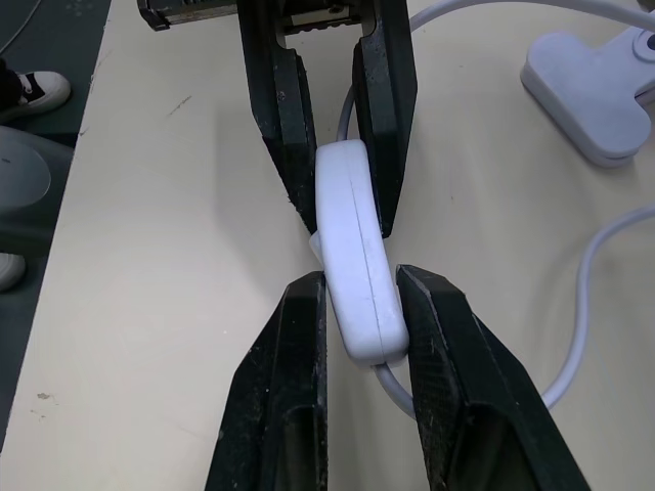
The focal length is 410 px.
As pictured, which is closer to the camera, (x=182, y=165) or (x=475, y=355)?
(x=475, y=355)

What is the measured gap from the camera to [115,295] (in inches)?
6.31

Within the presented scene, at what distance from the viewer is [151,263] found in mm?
165

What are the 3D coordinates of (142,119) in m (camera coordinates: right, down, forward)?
(-0.085, -0.060, 0.190)

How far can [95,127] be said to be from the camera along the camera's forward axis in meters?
0.19

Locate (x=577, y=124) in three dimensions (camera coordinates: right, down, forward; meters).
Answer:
(0.120, -0.057, 0.188)

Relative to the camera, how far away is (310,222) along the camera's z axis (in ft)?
0.35

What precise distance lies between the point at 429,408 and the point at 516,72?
0.20m

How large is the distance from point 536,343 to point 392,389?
0.317ft

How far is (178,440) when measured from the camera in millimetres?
143

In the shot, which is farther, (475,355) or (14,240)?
(14,240)

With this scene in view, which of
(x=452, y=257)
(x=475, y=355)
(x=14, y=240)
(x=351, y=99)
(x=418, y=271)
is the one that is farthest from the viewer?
(x=14, y=240)

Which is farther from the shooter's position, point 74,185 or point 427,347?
point 74,185

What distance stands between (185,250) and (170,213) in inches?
0.74

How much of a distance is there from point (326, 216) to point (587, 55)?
18.2 centimetres

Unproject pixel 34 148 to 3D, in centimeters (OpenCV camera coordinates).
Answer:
(-22.8, -7.7, 31.7)

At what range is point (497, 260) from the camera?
6.74 inches

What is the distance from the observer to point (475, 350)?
0.07 metres

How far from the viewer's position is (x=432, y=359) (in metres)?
0.07

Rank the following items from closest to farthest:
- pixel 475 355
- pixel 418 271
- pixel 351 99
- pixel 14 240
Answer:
pixel 475 355
pixel 418 271
pixel 351 99
pixel 14 240

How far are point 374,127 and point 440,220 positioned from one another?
0.09m

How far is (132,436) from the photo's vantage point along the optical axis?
14.3 centimetres

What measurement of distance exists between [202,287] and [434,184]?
111mm
